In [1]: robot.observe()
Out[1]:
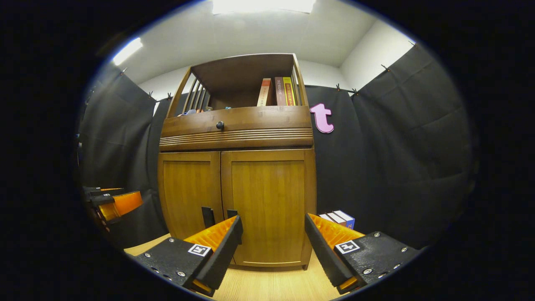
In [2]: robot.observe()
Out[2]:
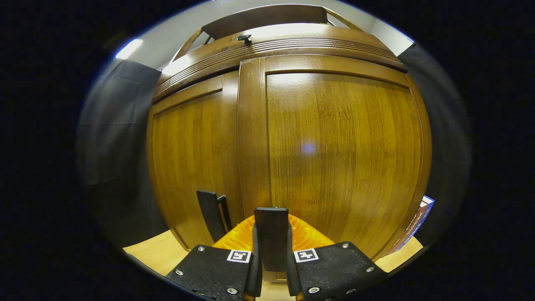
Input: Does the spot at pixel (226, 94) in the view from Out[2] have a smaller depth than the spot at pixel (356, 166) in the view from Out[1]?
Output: yes
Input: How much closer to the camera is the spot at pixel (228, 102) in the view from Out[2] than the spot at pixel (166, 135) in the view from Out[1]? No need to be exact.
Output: 26 centimetres
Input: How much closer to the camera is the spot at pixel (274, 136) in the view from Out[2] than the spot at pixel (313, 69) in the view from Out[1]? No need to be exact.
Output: 139 centimetres
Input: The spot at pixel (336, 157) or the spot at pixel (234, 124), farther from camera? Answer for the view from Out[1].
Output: the spot at pixel (336, 157)
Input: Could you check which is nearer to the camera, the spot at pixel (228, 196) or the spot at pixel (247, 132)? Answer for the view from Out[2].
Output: the spot at pixel (247, 132)
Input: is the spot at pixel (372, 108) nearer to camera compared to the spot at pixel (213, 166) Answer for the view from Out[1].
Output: no
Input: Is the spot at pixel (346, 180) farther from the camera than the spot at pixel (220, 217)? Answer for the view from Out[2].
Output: no
